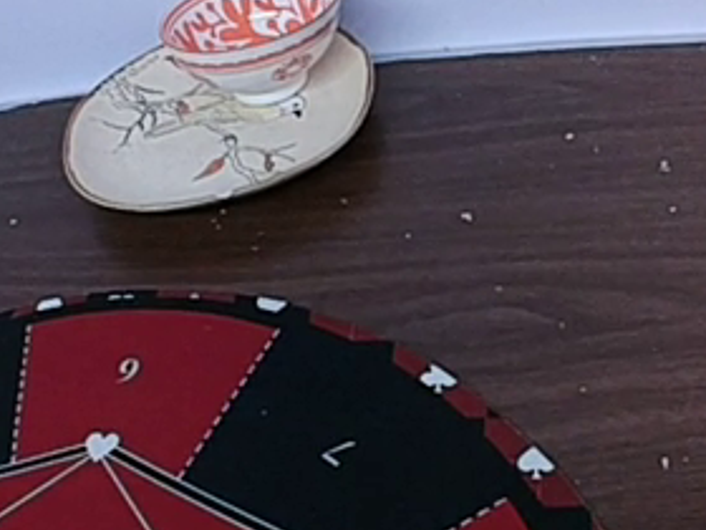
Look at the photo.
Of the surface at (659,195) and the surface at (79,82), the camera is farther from the surface at (79,82).
